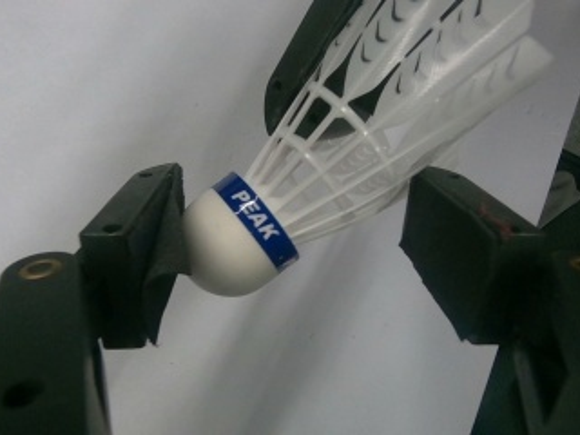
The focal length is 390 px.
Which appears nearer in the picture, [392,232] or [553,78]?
[392,232]

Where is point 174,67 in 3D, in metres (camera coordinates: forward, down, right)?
(0.175, -0.067, -0.052)

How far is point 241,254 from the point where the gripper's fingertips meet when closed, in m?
0.026

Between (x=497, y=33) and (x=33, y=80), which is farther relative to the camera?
(x=33, y=80)

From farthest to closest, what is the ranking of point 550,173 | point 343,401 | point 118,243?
point 550,173 > point 343,401 > point 118,243

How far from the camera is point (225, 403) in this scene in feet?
0.476

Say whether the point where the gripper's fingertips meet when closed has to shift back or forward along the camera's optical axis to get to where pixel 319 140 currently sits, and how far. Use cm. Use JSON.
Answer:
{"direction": "back", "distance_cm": 2.1}

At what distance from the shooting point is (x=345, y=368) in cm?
15.3

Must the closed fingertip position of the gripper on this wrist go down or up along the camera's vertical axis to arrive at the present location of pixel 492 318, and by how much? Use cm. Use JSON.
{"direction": "down", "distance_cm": 2.5}

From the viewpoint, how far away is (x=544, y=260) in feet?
0.252

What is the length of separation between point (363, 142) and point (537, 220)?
5.19 inches

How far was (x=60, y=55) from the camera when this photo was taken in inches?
6.70

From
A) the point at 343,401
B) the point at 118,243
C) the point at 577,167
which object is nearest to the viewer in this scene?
the point at 118,243

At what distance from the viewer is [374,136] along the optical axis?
8.7cm

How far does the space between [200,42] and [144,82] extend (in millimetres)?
32

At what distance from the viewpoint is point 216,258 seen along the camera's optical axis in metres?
0.083

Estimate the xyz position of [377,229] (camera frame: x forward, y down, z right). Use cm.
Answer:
(16.8, 0.5, 3.7)

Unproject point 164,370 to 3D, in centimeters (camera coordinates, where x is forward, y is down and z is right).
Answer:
(14.5, 5.7, -4.7)

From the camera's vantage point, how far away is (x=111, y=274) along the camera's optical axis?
0.071 meters

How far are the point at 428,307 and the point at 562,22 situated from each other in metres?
0.165

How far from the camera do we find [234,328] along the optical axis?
0.151 metres

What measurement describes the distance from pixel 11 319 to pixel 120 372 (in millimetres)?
96

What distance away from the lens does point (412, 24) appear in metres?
0.080

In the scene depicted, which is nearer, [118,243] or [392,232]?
[118,243]

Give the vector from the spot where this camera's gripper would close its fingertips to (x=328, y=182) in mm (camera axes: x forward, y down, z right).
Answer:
(-18, -3, 8)

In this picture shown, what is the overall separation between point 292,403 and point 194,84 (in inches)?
5.48
